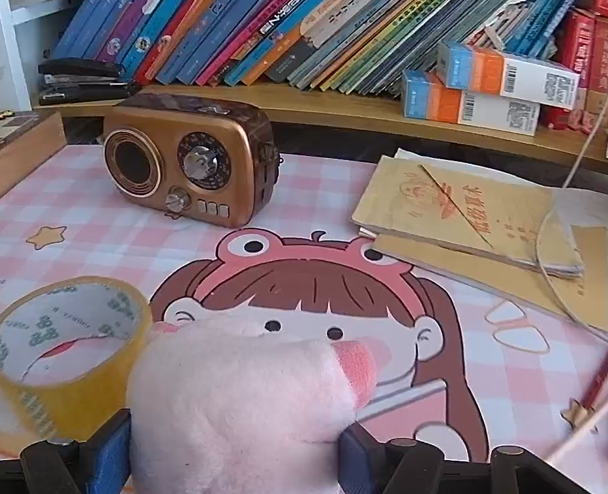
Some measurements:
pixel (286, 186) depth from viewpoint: 42.5 cm.
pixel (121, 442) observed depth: 10.3 cm.
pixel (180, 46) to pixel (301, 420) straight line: 51.9 cm.
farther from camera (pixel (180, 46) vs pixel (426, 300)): Pixel (180, 46).
